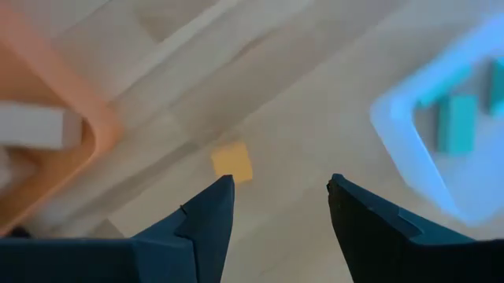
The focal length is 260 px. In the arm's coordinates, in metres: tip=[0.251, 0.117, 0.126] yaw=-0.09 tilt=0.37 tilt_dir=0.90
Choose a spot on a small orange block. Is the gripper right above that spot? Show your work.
Small orange block: at (232, 162)
Where the gripper would land: (239, 161)
Error right in the picture ≈ -0.006 m
Error up in the picture ≈ -0.001 m
Picture right, in the arm's axes = (cos(yaw), sin(yaw)) = (cos(-0.09), sin(-0.09)) = (0.996, -0.090)
Picture up, in the arm's axes = (-sin(yaw), cos(yaw)) = (0.090, 0.996)
Move = error right × picture right + error up × picture up = -0.006 × (0.996, -0.090) + (-0.001) × (0.090, 0.996) = (-0.006, 0.000) m
Goal = tip + move = (0.251, 0.117) + (-0.006, 0.000) = (0.245, 0.117) m
Length of the move = √((-0.006)² + 0.000²) = 0.006 m
Lined up (within 0.02 m)? 0.006 < 0.02, so yes
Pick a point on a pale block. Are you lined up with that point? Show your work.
Pale block: at (31, 126)
Where the gripper would land: (239, 161)
Error right in the picture ≈ -0.153 m
Error up in the picture ≈ 0.029 m
Picture right, in the arm's axes = (cos(yaw), sin(yaw)) = (cos(-0.09), sin(-0.09)) = (0.996, -0.090)
Picture up, in the arm's axes = (-sin(yaw), cos(yaw)) = (0.090, 0.996)
Move = error right × picture right + error up × picture up = -0.153 × (0.996, -0.090) + 0.029 × (0.090, 0.996) = (-0.150, 0.043) m
Goal = tip + move = (0.251, 0.117) + (-0.150, 0.043) = (0.101, 0.160) m
Length of the move = √((-0.150)² + 0.043²) = 0.156 m
Lined up (within 0.02 m)? 0.156 ≥ 0.02, so no
